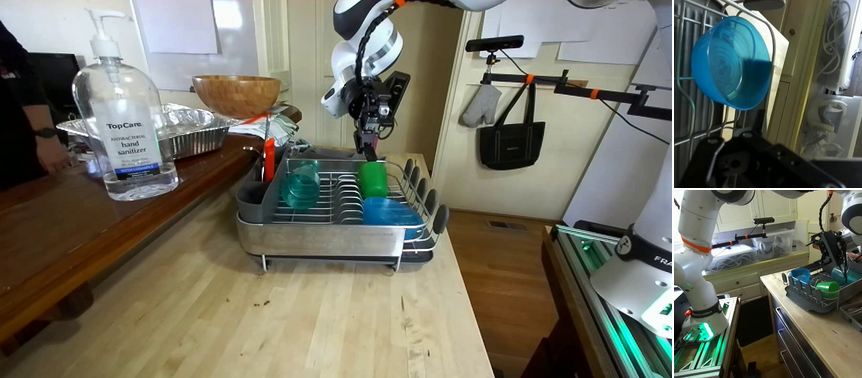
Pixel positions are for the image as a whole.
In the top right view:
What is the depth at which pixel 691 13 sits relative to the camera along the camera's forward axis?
262 millimetres

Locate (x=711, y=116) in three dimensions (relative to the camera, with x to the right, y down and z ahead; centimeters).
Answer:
(-9.1, 3.7, 32.0)

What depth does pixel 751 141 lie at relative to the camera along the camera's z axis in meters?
0.11

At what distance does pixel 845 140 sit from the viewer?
34.38 inches

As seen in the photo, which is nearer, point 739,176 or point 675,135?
point 675,135

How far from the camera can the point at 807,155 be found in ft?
3.08

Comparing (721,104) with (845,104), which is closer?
(721,104)

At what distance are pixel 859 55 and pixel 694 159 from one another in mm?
1430

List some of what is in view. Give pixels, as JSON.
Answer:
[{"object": "bowl", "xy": [730, 64]}]

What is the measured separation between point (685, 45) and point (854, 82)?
4.261 feet

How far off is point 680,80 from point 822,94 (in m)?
0.76

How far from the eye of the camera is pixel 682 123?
0.911 feet

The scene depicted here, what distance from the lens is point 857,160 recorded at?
0.09m

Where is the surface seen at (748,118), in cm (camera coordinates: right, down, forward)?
(-3.3, 4.3, 33.8)

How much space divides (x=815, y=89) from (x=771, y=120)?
285mm

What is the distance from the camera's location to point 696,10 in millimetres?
268

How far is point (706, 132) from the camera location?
1.034 ft

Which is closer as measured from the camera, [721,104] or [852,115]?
[721,104]
